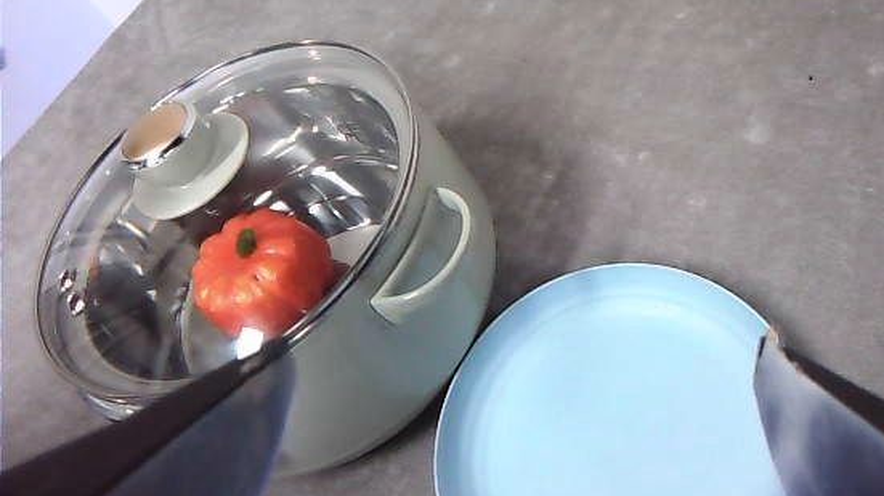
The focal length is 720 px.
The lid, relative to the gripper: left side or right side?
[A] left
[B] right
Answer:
A
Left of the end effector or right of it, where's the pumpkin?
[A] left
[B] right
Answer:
A
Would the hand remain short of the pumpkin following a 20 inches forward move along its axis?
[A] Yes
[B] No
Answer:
B
